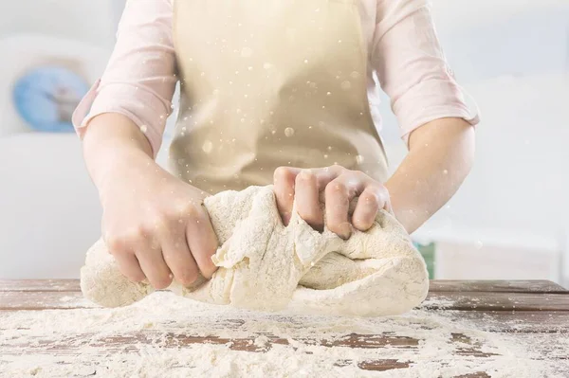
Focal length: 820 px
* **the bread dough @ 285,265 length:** 28.0cm
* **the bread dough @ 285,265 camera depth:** 67.2cm
